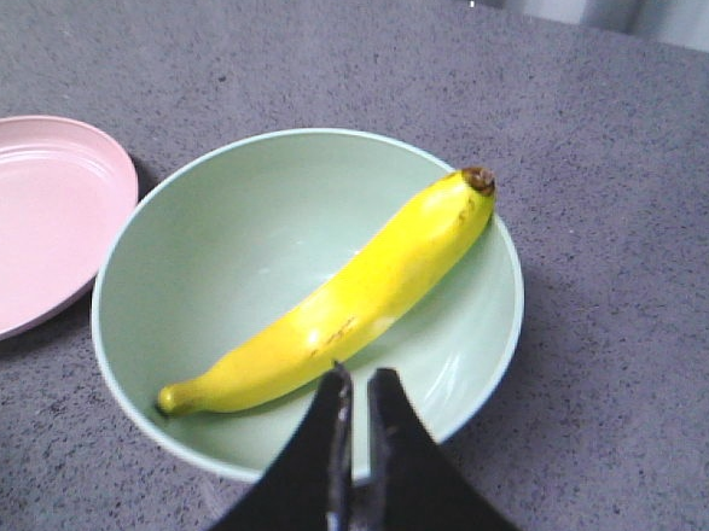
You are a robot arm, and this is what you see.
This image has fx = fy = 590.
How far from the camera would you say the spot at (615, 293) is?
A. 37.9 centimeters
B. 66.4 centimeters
A.
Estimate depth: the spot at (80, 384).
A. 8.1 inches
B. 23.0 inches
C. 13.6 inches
C.
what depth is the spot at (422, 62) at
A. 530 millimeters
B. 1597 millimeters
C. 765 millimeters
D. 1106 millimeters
A.
